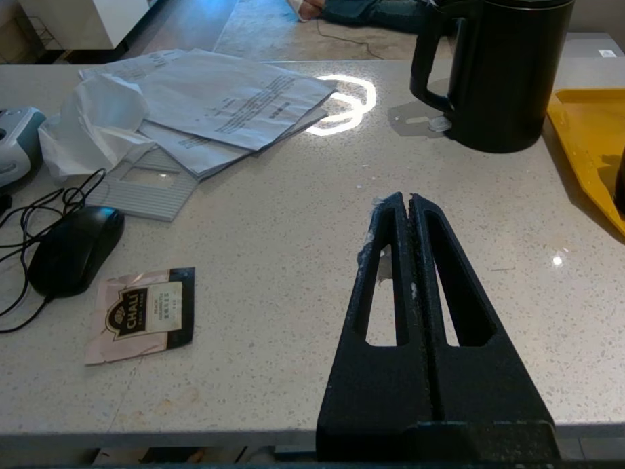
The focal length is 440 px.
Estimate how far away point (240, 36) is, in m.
2.686
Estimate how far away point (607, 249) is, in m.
0.460
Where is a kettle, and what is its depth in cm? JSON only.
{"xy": [511, 13], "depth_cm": 45.4}
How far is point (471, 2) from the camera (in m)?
0.462
